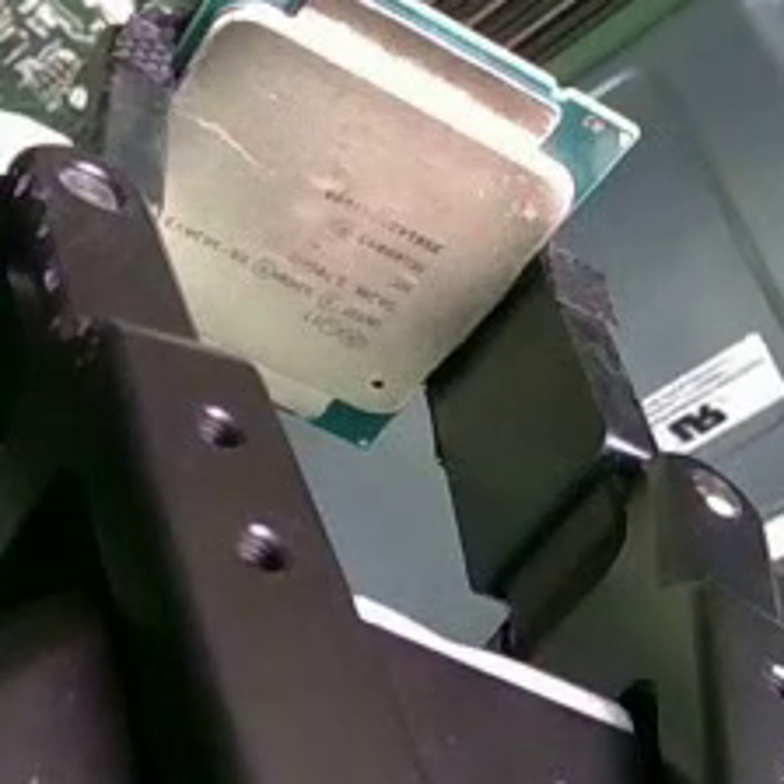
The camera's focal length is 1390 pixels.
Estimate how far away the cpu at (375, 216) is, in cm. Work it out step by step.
Real size ≈ 4.3 cm
Endpoints: (170, 98), (507, 292)
Size in the image = √((507 − 170)² + (292 − 98)²) = 389 px
Depth = focal length × real size ÷ size in the image = 1390 × 4.3 ÷ 389 = 15.4 cm
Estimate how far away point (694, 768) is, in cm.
8.7
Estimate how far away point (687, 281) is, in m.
0.249
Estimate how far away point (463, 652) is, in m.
0.094
